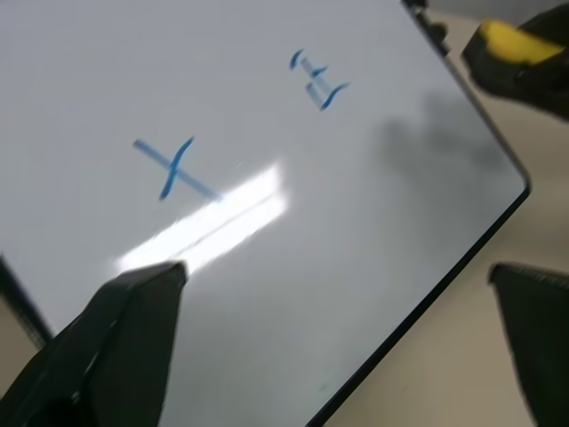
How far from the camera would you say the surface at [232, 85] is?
8.5 inches
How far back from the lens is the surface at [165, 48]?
8.2 inches
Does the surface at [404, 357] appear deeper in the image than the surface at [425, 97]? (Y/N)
N
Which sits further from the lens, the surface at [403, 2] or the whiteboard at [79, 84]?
The surface at [403, 2]
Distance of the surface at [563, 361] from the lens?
2.9 inches
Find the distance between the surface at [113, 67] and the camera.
7.5 inches
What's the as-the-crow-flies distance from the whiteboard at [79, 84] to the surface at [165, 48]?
1.7 inches
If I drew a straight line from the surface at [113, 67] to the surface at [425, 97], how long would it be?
7.2 inches
